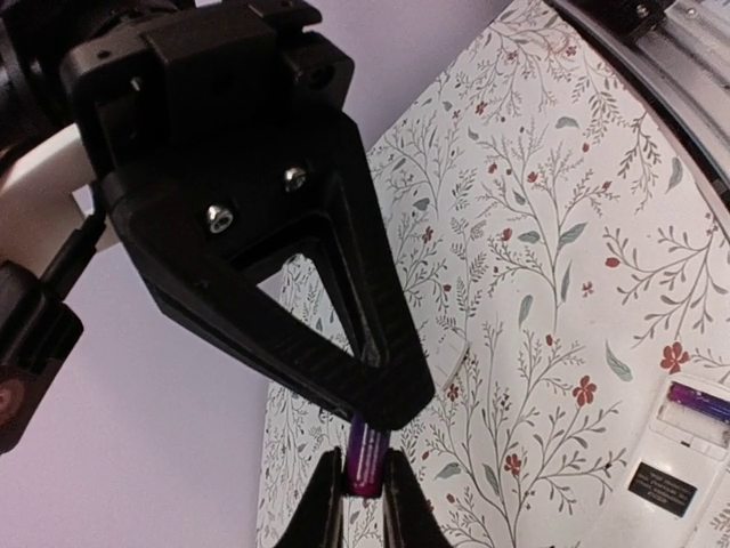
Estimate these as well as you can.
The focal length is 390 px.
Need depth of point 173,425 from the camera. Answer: The camera is 58.3 cm from point 173,425.
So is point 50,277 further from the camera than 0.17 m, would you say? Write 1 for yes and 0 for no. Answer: 0
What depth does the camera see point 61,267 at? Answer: It's roughly 8.2 cm from the lens.
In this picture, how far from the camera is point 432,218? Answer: The camera is 42.5 cm from point 432,218.
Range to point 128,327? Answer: Somewhere near 61.7 cm.
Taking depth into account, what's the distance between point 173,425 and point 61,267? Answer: roughly 62.0 cm
